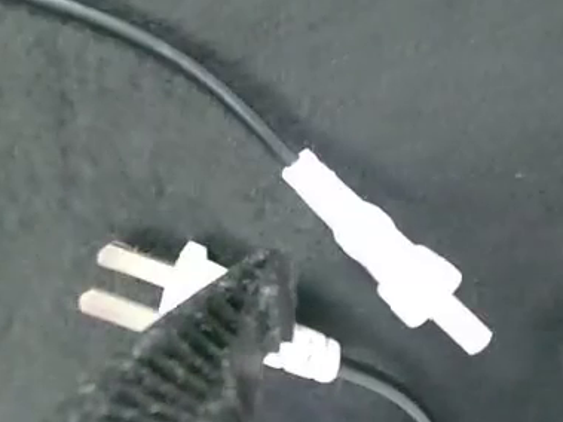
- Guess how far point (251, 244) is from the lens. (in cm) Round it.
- 15 cm from the camera.
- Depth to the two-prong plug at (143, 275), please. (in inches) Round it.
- Roughly 6 in from the viewpoint.
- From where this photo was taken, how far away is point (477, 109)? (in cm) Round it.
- It's 15 cm away.
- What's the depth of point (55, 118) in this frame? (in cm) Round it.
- That's 14 cm.
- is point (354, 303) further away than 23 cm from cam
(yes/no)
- no
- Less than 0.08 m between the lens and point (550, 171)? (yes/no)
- no
